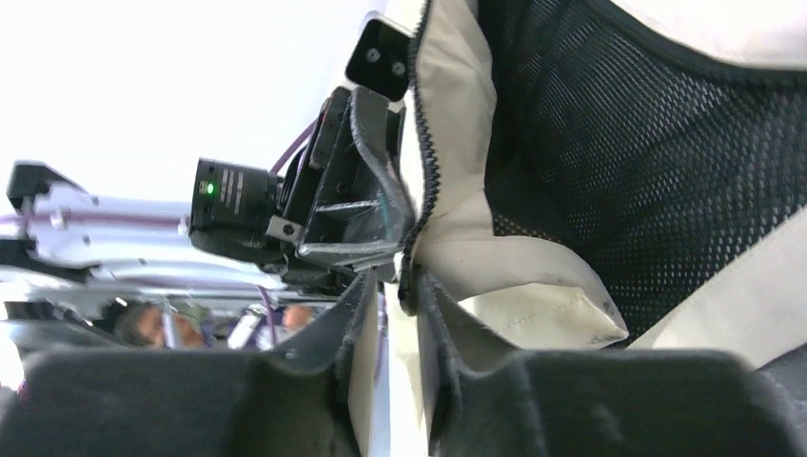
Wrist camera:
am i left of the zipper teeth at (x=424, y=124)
Yes.
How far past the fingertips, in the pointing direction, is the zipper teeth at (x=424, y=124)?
1.9 in along the approach axis.
